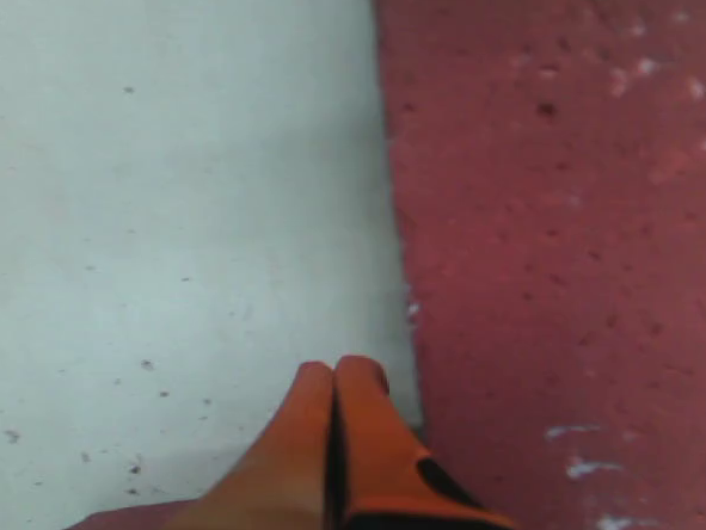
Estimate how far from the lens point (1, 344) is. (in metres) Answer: 0.167 m
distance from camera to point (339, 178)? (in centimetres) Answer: 14.6 cm
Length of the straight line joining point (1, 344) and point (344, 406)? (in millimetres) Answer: 121 mm
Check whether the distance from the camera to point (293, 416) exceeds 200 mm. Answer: no
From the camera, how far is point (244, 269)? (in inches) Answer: 6.1 in
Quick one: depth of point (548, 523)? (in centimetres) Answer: 11.8 cm
